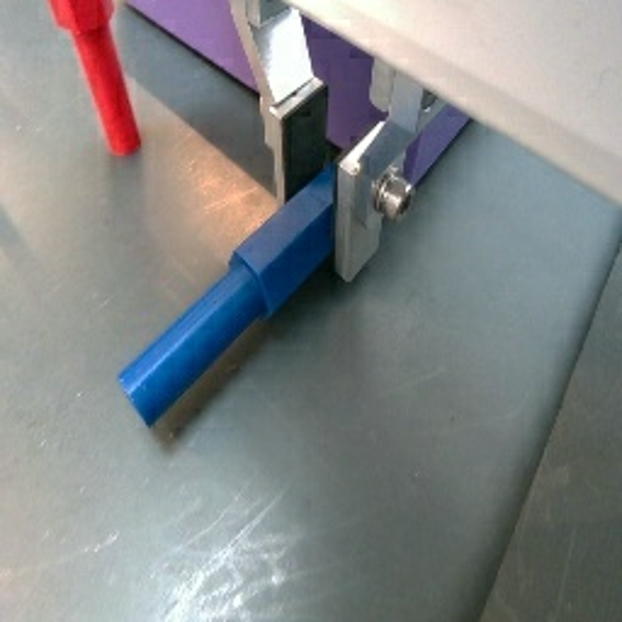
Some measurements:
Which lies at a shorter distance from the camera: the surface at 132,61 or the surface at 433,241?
the surface at 433,241
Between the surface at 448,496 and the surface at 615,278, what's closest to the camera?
the surface at 448,496
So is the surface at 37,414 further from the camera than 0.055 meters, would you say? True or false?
true
